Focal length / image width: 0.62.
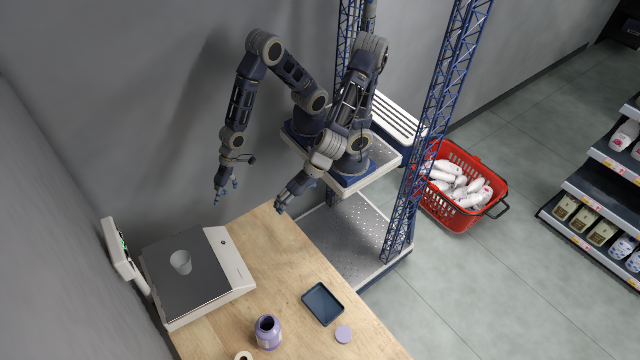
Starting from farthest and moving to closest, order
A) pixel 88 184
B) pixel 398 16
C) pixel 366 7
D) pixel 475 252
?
pixel 475 252 → pixel 398 16 → pixel 88 184 → pixel 366 7

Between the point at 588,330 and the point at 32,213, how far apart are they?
9.126 ft

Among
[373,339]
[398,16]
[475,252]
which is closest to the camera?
[373,339]

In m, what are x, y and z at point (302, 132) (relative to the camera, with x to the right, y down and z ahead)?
(-0.074, -0.200, 1.702)

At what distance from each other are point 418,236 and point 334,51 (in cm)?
141.9

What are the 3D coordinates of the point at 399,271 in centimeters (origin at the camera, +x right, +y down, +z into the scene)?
(50.1, 57.7, 254.6)

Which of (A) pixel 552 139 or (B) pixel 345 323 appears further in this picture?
(A) pixel 552 139

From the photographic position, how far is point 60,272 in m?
0.49

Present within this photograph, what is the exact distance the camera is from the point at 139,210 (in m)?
1.75

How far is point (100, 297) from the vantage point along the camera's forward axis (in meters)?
0.67

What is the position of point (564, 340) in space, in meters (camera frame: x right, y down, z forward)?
(1.394, 0.915, 2.302)

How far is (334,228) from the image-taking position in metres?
2.52

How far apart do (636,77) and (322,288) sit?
13.973 feet

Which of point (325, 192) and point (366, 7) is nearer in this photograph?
point (366, 7)

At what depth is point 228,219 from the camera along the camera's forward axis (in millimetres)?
2202

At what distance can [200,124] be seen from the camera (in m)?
1.66

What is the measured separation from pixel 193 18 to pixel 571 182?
2365 mm

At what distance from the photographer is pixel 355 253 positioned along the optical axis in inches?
95.01

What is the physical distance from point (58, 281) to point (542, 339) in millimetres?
2544

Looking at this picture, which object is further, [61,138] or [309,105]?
[309,105]

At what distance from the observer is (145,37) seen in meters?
1.29

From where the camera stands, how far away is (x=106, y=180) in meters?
1.54

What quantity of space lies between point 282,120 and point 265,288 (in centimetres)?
83.1
